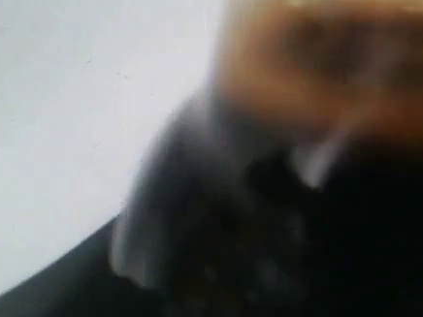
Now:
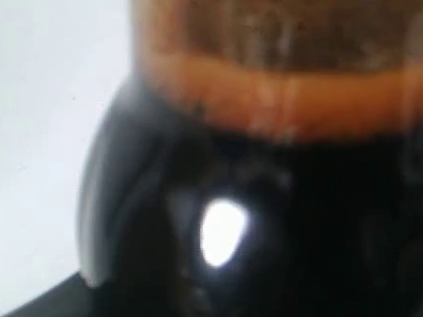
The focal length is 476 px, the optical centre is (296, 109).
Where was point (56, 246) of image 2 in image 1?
[58, 208]
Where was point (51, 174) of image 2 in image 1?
[62, 134]
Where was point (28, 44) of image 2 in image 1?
[54, 0]
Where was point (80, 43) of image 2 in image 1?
[105, 8]
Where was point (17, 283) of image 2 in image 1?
[14, 238]
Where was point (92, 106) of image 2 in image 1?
[111, 74]
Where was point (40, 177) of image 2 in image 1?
[50, 136]
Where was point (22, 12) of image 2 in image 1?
out of view
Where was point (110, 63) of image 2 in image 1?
[133, 34]
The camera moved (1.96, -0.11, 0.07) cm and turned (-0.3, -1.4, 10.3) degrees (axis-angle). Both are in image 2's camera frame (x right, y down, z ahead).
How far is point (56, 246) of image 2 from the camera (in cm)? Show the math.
In image 1: (58, 208)
Lens distortion: small
Without the rotation = (58, 208) rotated by (0.3, 1.4, -10.3) degrees = (94, 244)
Shift in x = 94 - 56 = 38 px
Pixels from centre = 94 - 296 = -202 px
Depth = (focal length * move right - pixels from centre * move ahead) / shift = (476 * 1.96 - (-202) * 0.07) / 38 = (932.96 - (-14.14)) / 38 = 947.1 / 38 = 24.9 cm
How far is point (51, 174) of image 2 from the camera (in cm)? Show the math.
In image 1: (62, 134)
Lens distortion: small
Without the rotation = (62, 134) rotated by (0.3, 1.4, -10.3) degrees = (84, 171)
Shift in x = 84 - 51 = 33 px
Pixels from centre = 84 - 296 = -212 px
Depth = (focal length * move right - pixels from centre * move ahead) / shift = (476 * 1.96 - (-212) * 0.07) / 33 = (932.96 - (-14.84)) / 33 = 947.8 / 33 = 28.7 cm
